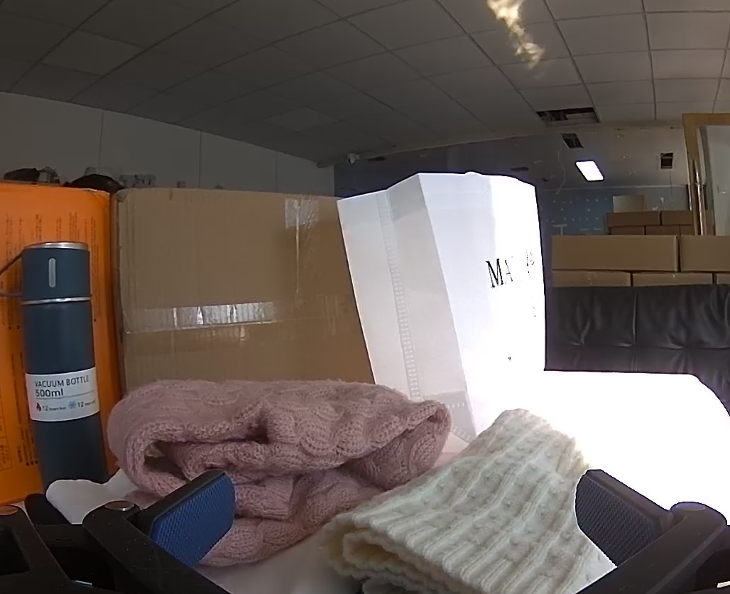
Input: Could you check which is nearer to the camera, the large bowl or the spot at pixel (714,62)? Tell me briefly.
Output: This photo doesn't show any large bowl.
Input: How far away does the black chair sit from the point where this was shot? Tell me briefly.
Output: Estimated at 1.528 metres.
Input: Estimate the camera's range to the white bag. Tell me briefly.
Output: Maybe 0.490 metres.
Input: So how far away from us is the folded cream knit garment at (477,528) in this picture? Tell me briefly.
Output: That's 0.232 metres.
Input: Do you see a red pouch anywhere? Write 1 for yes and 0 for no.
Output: 0
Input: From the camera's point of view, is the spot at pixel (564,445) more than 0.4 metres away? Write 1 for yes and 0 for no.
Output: 0
